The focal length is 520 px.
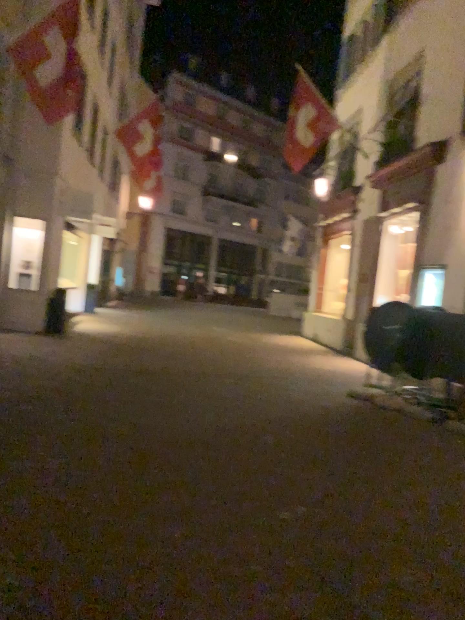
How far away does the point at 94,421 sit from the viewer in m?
4.95

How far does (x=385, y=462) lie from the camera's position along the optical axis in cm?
430

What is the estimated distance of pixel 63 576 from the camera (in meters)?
2.56

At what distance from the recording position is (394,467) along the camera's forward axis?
422 cm

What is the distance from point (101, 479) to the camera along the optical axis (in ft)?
12.1

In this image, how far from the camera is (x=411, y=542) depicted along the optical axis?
10.1ft

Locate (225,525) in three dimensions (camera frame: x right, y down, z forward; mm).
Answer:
(-38, 1343, 3145)

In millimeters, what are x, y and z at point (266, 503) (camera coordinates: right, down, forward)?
(231, 1329, 3451)

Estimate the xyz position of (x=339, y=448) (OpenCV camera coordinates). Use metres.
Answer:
(0.94, 1.27, 4.55)

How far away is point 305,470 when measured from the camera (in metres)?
4.04

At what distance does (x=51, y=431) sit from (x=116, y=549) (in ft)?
6.78

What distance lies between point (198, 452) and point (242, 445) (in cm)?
42

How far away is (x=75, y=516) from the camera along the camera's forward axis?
3.17m

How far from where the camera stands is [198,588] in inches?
99.7

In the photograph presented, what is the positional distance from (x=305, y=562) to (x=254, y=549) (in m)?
0.29
